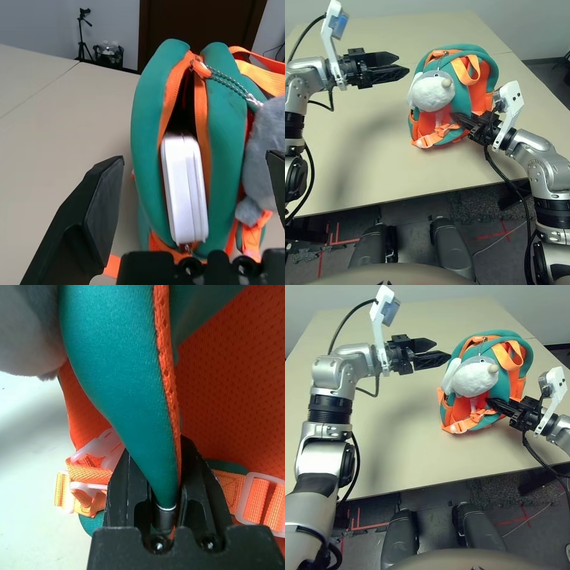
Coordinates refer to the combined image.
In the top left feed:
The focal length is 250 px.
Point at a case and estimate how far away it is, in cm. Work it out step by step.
Pixel: (183, 185)
Opposite edges: (178, 135), (191, 242)
Apparent span = √((191 − 178)² + (242 − 135)²) = 108 px
Actual span ≈ 8.2 cm
Depth = focal length × actual span ÷ apparent span = 250 × 8.2 ÷ 108 = 19.0 cm
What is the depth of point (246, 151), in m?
0.171
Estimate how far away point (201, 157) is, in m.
0.180
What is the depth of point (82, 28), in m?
2.432
